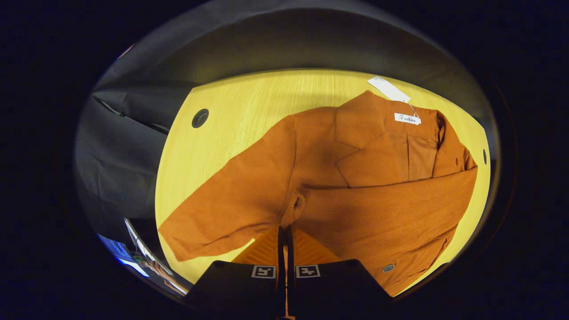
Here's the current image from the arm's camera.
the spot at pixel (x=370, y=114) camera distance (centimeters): 18
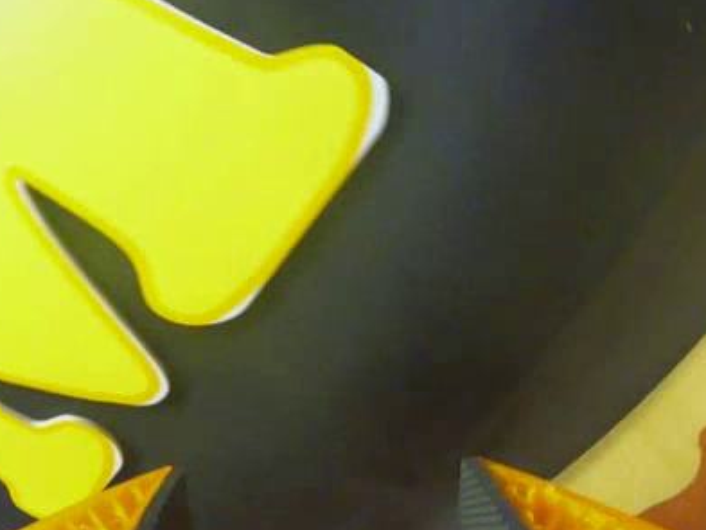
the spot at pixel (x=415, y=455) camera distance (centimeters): 41
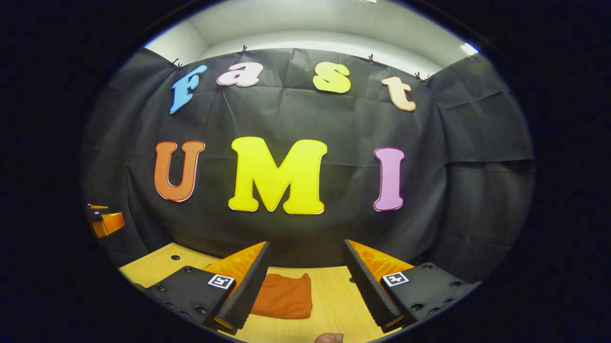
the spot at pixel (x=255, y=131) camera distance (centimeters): 58
